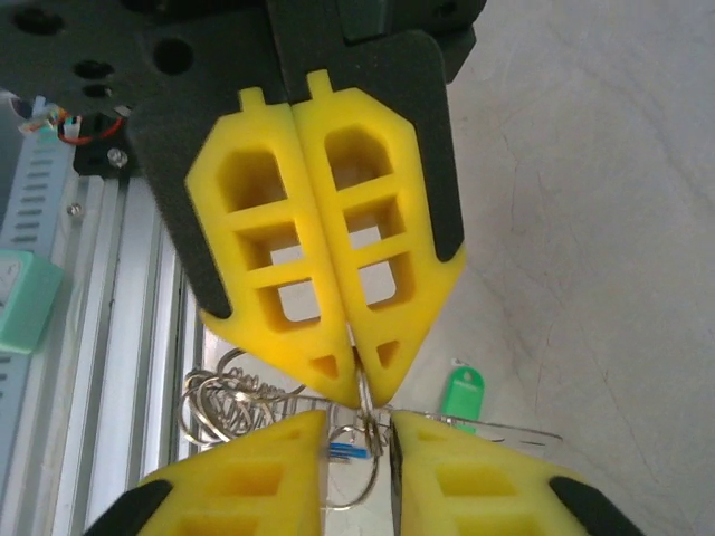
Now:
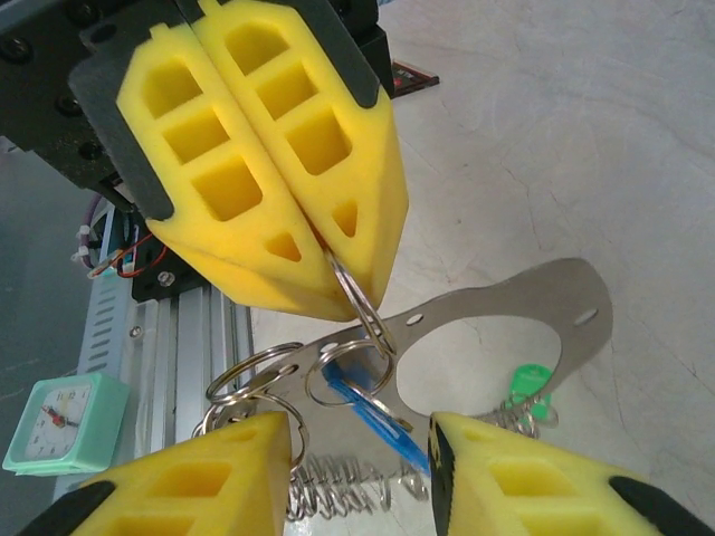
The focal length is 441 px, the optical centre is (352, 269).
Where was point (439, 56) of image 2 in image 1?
out of view
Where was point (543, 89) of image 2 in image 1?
[563, 56]
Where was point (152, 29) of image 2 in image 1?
moved
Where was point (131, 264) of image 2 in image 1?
[75, 128]
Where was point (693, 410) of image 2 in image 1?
[593, 408]
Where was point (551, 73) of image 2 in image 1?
[576, 39]
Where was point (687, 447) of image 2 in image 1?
[579, 437]
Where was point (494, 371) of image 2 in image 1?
[439, 338]
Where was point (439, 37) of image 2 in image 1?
out of view
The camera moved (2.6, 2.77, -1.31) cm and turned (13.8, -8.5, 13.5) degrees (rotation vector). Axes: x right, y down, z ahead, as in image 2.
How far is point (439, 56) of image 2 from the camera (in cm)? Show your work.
Match in image 1: out of view, so can't triangulate
Depth ~ 46.6 cm
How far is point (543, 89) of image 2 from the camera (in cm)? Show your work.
Match in image 1: (563, 56)
Lens distortion: small
Corrected for the turn = (563, 56) rotated by (-13.8, 8.5, -13.5) degrees = (580, 116)
Parallax in x = 580 - 543 = 37 px
Pixels from centre = 580 - 352 = 228 px
Depth = (focal length * move right - pixels from centre * move ahead) / parallax = (441 * 2.6 - 228 * (-1.31)) / 37 = (1146.6 - (-298.68)) / 37 = 1445.28 / 37 = 39.1 cm
